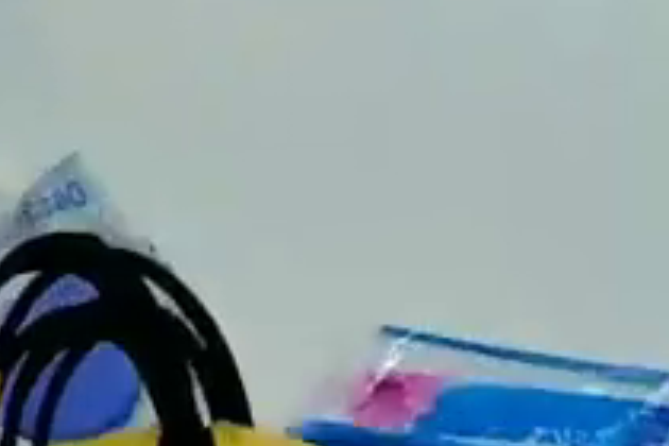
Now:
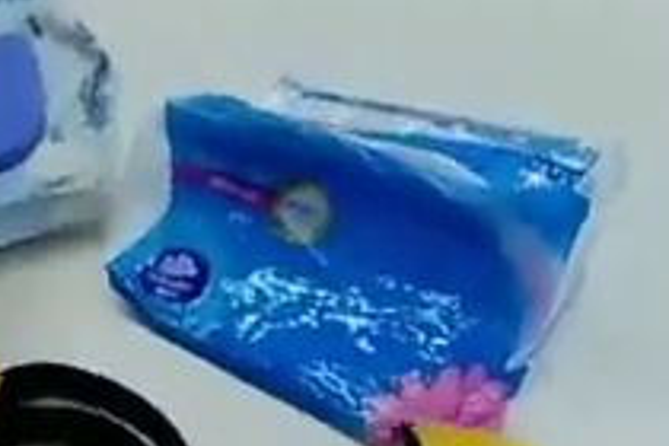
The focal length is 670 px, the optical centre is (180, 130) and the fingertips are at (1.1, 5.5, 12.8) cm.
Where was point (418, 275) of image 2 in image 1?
out of view
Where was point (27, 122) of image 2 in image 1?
[119, 398]
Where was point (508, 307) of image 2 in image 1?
out of view
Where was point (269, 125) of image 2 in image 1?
[394, 439]
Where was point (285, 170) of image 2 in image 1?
out of view
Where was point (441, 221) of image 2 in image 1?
out of view
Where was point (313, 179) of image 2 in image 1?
out of view
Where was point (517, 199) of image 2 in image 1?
out of view
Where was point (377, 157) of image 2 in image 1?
out of view
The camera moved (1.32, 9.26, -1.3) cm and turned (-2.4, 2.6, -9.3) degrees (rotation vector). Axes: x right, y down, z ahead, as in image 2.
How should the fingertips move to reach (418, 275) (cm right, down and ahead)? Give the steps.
In image 1: out of view, so can't triangulate
Estimated depth ≈ 16.8 cm
Right of the camera ≈ 6.4 cm
Down from the camera ≈ 3.9 cm
From the fingertips = (right, down, depth) − fingertips = (6.4, 3.9, 16.8) − (1.1, 5.5, 12.8) = (5.3, -1.6, 4.0) cm
Between the fingers? no
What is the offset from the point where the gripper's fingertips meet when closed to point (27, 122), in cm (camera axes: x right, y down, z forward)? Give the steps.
In image 1: (119, 398)
Lens distortion: noticeable, but triangulation still works here
With the camera's turn undone = (119, 398) rotated by (2.4, -2.6, 9.3) degrees = (50, 352)
Parallax in y = 352 − 122 = 230 px
Pixels from centre = 352 − 130 = 222 px
Depth = (focal length × move down − pixels from centre × move ahead) ÷ parallax = (670 × 9.26 − 222 × (-1.3)) ÷ 230 = (6204.2 − (-288.6)) ÷ 230 = 6492.8 ÷ 230 = 28.2 cm
Right of the camera ≈ -6.6 cm
Down from the camera ≈ -0.3 cm
From the fingertips = (right, down, depth) − fingertips = (-6.6, -0.3, 28.2) − (1.1, 5.5, 12.8) = (-7.7, -5.8, 15.4) cm
Between the fingers? no
